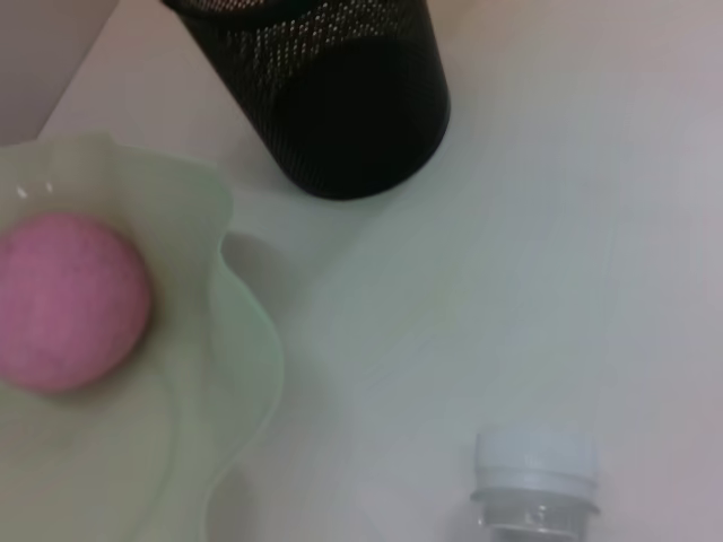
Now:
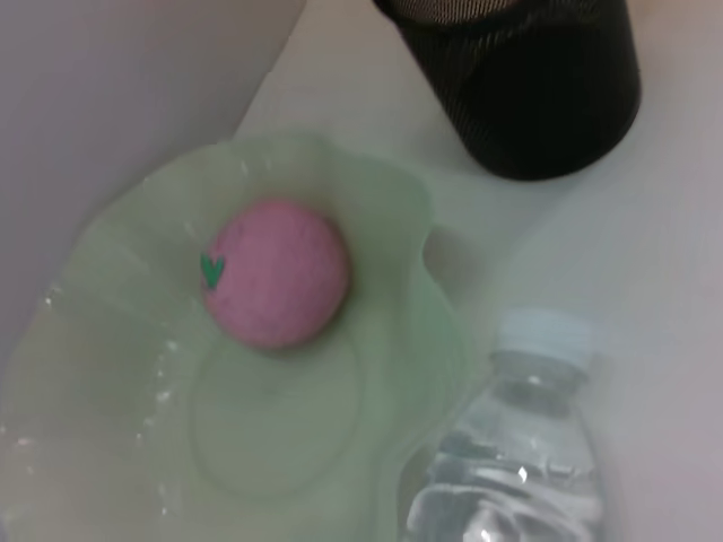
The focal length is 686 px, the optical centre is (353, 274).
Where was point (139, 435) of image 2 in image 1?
out of view
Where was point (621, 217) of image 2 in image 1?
[435, 233]
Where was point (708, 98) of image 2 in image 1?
[512, 114]
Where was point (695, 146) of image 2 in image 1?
[501, 161]
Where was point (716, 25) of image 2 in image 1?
[518, 43]
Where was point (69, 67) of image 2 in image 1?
out of view
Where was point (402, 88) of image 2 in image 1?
[213, 106]
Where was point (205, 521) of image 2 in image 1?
out of view
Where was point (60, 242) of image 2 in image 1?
out of view
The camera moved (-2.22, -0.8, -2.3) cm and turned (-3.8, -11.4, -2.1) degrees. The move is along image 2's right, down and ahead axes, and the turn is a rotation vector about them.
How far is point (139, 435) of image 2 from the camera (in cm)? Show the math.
Match in image 1: out of view, so can't triangulate
Depth: about 32.6 cm
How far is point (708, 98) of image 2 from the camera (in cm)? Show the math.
Match in image 1: (512, 114)
Lens distortion: small
Without the rotation = (512, 114) rotated by (3.8, 11.4, 2.1) degrees = (677, 61)
Parallax in y = 61 - 98 = -37 px
Pixels from centre = 61 - 274 = -213 px
Depth = (focal length * move down - pixels from centre * move ahead) / parallax = (686 * (-0.8) - (-213) * (-2.3)) / (-37) = (-548.8 - 489.9) / (-37) = -1038.7 / (-37) = 28.1 cm
